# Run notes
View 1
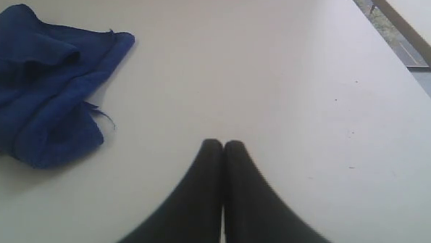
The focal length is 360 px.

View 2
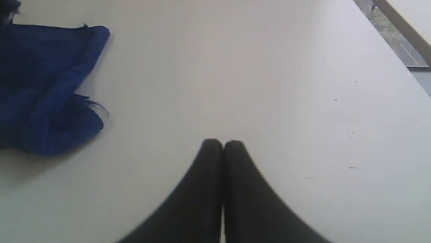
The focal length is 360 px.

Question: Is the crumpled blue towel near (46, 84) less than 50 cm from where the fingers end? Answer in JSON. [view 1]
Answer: {"answer": true}

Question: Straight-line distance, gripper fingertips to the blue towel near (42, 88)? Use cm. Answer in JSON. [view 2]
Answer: {"answer_cm": 31.8}

